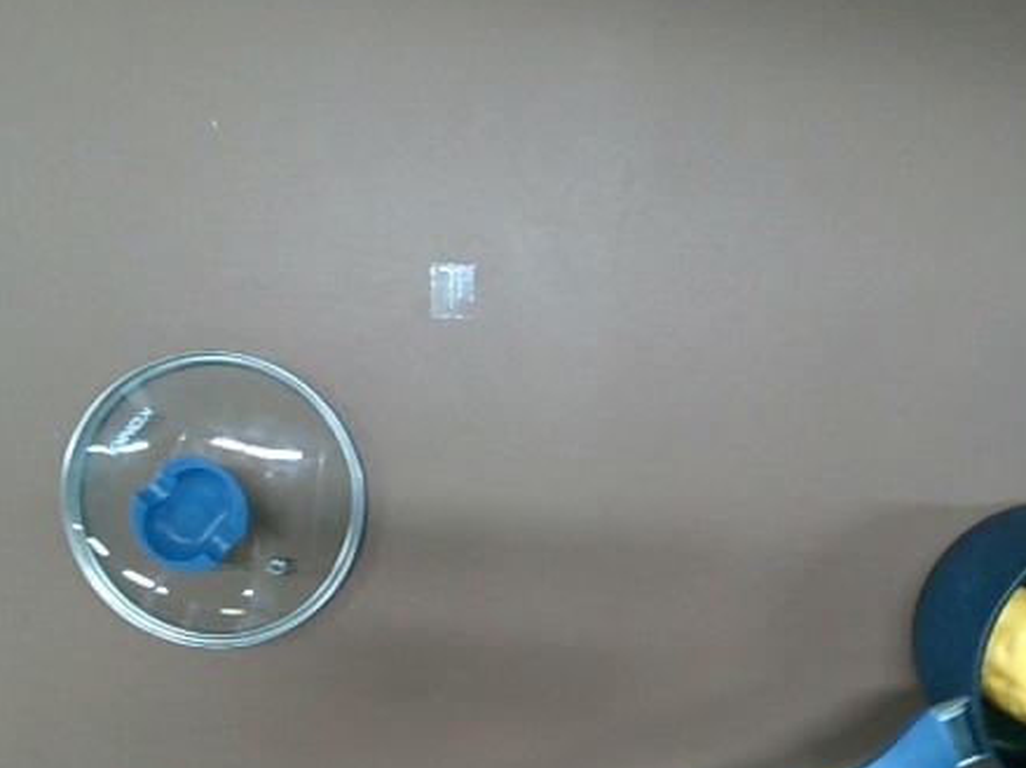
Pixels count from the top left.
### Tell me if the lid would slide into a 3.7 inches opening without touching the sides. Write 1 for yes and 0 for no.
0

### distance from camera to the blue knob in inches? A rough figure will do.
I'd estimate 19 inches.

### Estimate the blue knob's real width, not how big it looks in the image. Answer in inches. A rough figure will do.
I'd estimate 2 inches.

